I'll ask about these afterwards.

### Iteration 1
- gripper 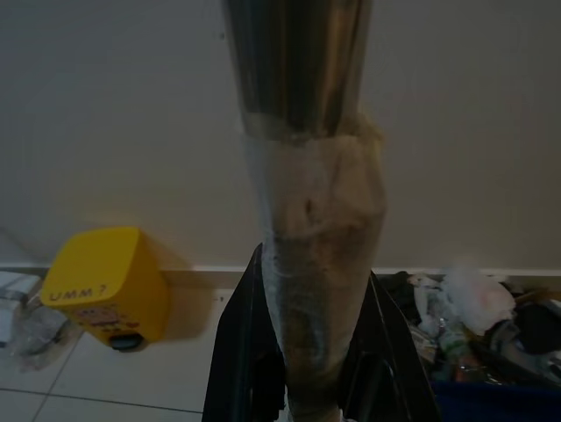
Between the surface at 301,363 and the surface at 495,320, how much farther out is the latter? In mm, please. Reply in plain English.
751 millimetres.

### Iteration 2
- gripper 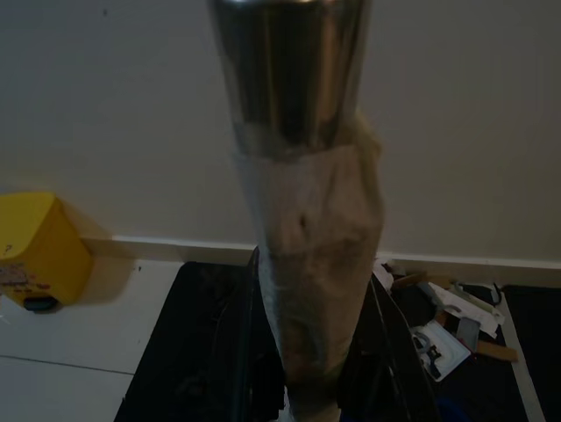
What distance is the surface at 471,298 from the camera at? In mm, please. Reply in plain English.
It's 949 millimetres away.
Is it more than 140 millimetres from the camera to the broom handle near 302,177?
No
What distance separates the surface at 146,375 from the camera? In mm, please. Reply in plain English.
It's about 898 millimetres away.
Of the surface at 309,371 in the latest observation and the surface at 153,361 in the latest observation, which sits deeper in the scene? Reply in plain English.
The surface at 153,361 in the latest observation sits farther back.
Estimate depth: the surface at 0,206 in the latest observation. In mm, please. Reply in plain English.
979 millimetres from the camera.
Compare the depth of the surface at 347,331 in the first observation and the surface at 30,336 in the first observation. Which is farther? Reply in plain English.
The surface at 30,336 in the first observation is the farther one.
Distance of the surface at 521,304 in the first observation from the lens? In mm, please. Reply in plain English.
Around 871 millimetres.
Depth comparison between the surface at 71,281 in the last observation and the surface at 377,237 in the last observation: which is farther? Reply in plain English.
The surface at 71,281 in the last observation is the farther one.
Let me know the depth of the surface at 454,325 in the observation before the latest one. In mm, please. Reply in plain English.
828 millimetres from the camera.
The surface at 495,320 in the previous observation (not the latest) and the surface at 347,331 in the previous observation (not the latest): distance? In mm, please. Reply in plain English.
It comes to 931 millimetres.
